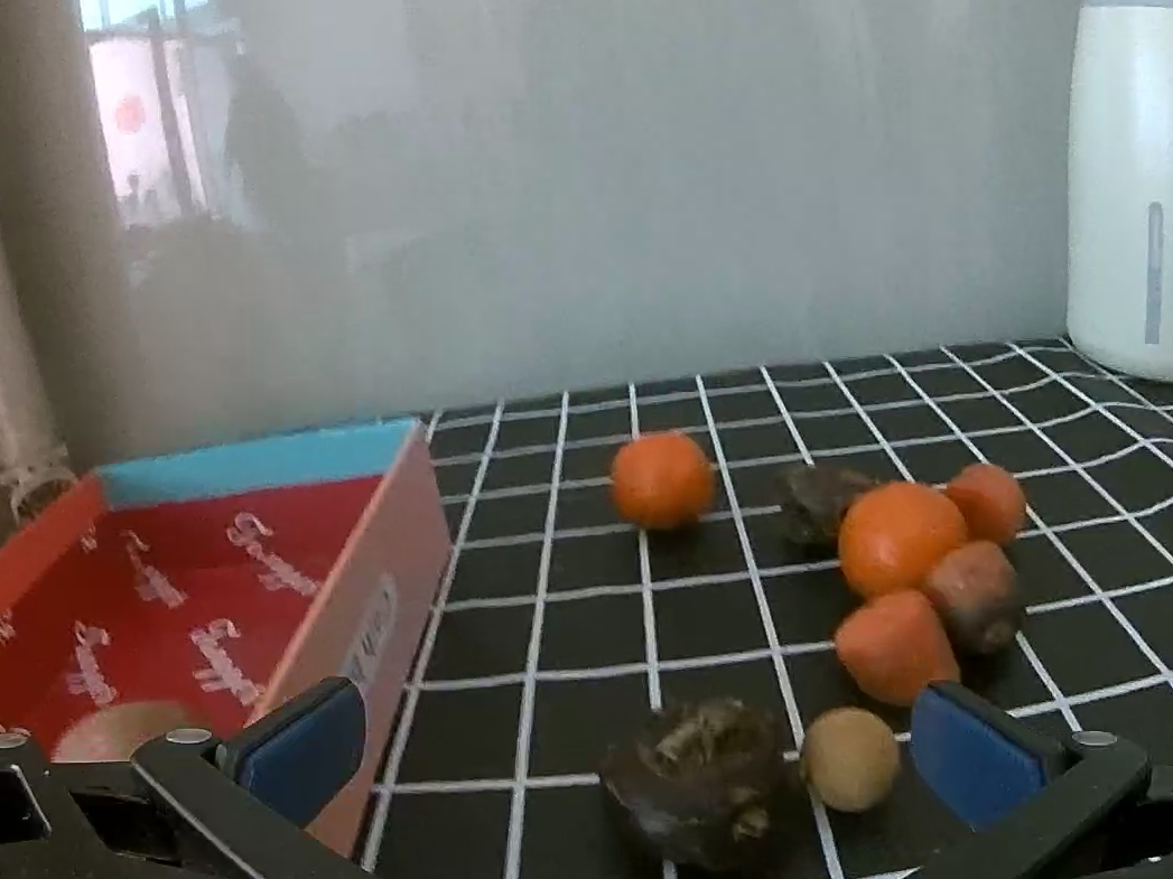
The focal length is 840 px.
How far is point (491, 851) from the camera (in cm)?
19.6
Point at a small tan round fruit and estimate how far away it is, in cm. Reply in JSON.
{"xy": [850, 761], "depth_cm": 18.7}
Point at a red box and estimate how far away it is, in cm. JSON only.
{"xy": [374, 608], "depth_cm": 23.9}
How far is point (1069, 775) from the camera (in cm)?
8.3
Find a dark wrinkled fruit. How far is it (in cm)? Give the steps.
Position in the image: (699, 782)
Opposite edges: (616, 807), (788, 771)
Span in the image = √((788 - 616)² + (807 - 771)²) = 176 px
Physical span ≈ 4.1 cm
Distance from the camera = focal length · physical span / span in the image = 840 · 4.1 / 176 = 19.6 cm
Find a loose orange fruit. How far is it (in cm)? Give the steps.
Position in the image: (662, 479)
Opposite edges: (610, 480), (715, 480)
Span in the image = 715 - 610 = 105 px
Physical span ≈ 4.1 cm
Distance from the camera = focal length · physical span / span in the image = 840 · 4.1 / 105 = 32.8 cm
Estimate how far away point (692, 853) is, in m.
0.178
